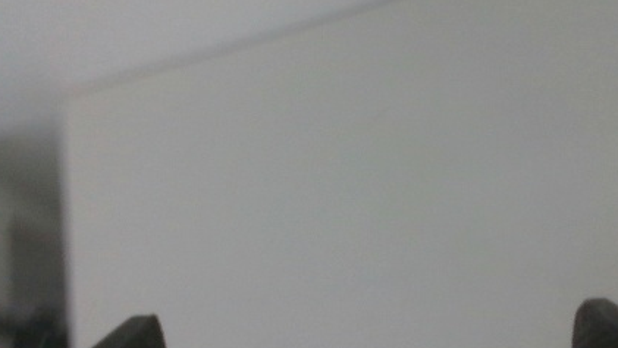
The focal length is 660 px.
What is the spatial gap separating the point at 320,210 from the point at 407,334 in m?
0.123

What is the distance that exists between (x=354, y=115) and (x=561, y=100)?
0.559 ft

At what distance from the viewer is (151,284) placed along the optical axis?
0.553m

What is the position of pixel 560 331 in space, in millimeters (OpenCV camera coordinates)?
(175, 110, 454)

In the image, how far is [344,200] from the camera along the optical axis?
53.9 cm

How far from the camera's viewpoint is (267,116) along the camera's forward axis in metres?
0.593

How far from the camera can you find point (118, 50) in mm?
576

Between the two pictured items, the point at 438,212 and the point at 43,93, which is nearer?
the point at 438,212

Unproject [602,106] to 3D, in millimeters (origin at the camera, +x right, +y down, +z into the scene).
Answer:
(232, -54, 515)

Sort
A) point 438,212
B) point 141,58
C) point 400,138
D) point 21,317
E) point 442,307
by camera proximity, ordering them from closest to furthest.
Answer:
point 442,307, point 438,212, point 400,138, point 141,58, point 21,317

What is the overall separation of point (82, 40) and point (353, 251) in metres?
0.278

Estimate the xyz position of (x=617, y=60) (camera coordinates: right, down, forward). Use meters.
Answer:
(0.249, -0.092, 0.527)

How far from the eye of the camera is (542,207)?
494mm

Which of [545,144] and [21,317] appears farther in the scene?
[21,317]

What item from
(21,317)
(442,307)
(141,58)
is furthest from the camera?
(21,317)

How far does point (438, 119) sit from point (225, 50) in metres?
0.201

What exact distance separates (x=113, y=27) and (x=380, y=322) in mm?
316

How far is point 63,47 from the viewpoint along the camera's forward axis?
0.563 m

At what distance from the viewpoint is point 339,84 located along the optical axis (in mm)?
588

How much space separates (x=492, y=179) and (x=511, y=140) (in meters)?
0.038

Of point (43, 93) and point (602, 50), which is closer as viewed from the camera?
point (602, 50)

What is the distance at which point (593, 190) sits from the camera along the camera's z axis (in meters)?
0.488

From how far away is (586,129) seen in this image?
51.0cm
